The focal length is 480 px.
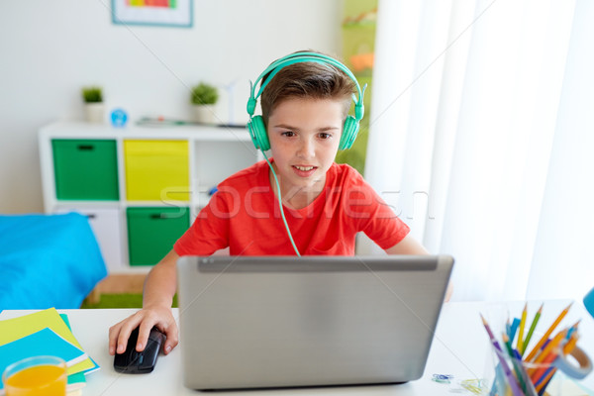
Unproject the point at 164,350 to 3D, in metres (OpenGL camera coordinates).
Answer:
(-0.21, -0.25, -0.78)

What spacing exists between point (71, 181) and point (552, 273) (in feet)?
7.23

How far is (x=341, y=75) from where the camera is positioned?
101 cm

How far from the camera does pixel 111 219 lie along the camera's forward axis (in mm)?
2492

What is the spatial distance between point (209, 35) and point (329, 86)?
1.86 meters

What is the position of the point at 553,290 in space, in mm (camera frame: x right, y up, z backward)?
(645, -233, -1207)

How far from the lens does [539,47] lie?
1262 mm

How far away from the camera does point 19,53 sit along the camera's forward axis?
2561mm

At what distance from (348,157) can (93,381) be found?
6.39ft

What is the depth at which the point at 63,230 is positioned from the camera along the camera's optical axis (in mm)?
1865

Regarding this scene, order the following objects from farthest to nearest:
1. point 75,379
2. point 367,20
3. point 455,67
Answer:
1. point 367,20
2. point 455,67
3. point 75,379

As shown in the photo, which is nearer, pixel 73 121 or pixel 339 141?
pixel 339 141

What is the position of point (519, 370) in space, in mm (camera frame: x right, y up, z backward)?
(257, -199, -555)

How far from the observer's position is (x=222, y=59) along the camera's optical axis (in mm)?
2662

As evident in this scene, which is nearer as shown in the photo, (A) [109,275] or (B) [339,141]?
(B) [339,141]

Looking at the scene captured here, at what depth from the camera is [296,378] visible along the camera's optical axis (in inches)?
26.0

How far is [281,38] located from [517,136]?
1664 mm

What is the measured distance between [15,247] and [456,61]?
5.30 ft

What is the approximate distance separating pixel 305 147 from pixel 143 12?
1.99 meters

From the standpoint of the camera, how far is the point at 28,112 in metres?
2.64

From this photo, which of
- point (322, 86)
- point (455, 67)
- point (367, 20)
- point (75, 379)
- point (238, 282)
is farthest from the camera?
point (367, 20)

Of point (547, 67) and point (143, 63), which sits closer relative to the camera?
point (547, 67)

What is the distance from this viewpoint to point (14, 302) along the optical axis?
53.2 inches
